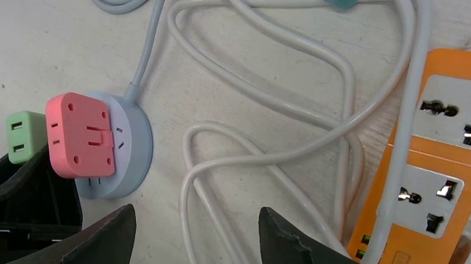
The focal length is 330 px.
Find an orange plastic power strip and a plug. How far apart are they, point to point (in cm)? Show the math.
Orange plastic power strip: pixel (420, 254), depth ≈ 17.5 cm
Plug: pixel (24, 126), depth ≈ 25.0 cm
Difference in the image plane ≈ 27.1 cm
Depth difference = 25.0 - 17.5 = 7.5 cm
Distance = √(difference in the image plane² + depth difference²) = √(27.1² + 7.5²) = 28.1 cm
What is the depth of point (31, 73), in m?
0.389
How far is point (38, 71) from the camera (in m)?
0.382
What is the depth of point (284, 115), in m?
0.242
